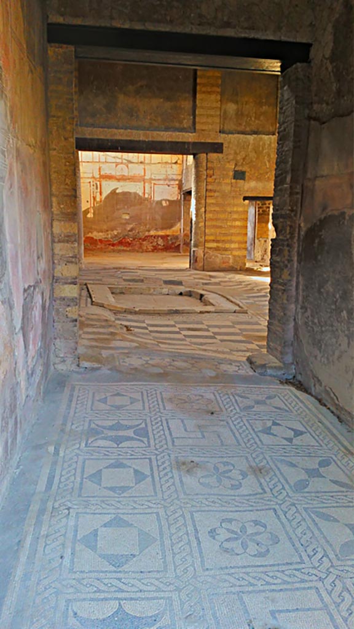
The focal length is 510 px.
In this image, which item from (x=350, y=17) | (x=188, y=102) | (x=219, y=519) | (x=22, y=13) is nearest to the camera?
(x=219, y=519)

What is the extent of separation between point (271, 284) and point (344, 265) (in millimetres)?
1179

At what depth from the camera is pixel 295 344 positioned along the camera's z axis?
4023 mm

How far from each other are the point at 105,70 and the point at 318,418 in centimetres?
999

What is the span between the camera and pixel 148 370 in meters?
4.08

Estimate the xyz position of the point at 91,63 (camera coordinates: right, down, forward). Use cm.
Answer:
(-182, -537, 1082)

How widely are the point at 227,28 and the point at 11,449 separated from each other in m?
3.07

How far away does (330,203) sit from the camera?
3.34 m

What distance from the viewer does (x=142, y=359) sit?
174 inches

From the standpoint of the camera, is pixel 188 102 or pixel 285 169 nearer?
pixel 285 169

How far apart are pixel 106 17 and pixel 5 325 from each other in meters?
2.41

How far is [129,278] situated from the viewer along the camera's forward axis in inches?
391

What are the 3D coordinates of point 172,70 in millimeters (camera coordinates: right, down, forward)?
(-101, -5348, 11109)

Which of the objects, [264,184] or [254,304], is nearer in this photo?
[254,304]

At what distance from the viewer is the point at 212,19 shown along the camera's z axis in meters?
3.51

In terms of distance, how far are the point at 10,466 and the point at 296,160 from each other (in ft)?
9.61

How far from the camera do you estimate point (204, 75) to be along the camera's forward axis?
11133 mm

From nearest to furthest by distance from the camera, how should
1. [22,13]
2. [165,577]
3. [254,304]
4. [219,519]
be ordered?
[165,577]
[219,519]
[22,13]
[254,304]

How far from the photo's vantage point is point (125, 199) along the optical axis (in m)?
17.0

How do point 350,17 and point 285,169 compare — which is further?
point 285,169

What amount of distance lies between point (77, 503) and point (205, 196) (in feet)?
33.9

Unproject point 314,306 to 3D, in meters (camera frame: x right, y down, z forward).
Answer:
(0.99, -0.06, 3.63)

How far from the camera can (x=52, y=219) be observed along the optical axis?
149 inches
